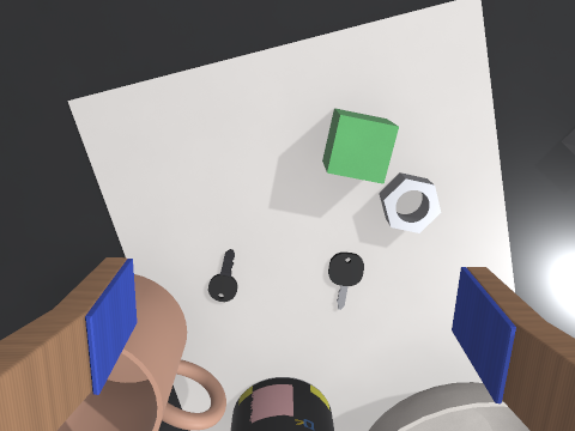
Input: Distance of the key at (224, 280) from the lens?
Output: It's about 34.5 cm away.
Input: I want to know how far point (361, 165) is from the camera.
Output: Roughly 29.1 cm from the viewpoint.
Input: How far are the key at (224, 280) and the nut at (418, 214) from each other?
Output: 13.5 cm
Input: How far back from the lens is the cube at (359, 146)?
Output: Roughly 28.8 cm from the viewpoint.
